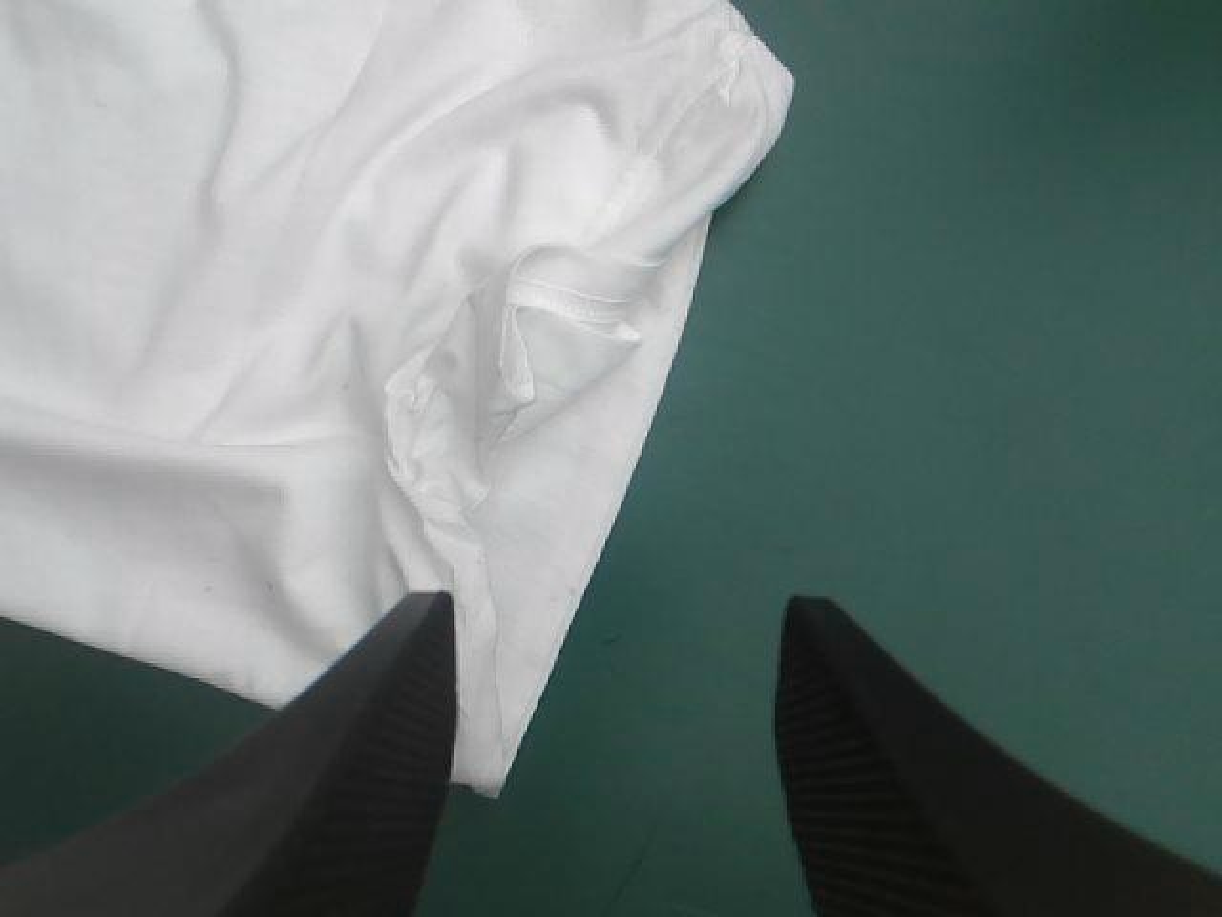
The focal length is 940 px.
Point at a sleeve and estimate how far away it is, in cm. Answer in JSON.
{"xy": [499, 419], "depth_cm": 28.7}
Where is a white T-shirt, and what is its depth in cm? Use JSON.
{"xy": [350, 262], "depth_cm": 32.1}
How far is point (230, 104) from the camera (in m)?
0.327
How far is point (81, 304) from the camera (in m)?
0.315
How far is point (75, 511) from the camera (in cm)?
31.0
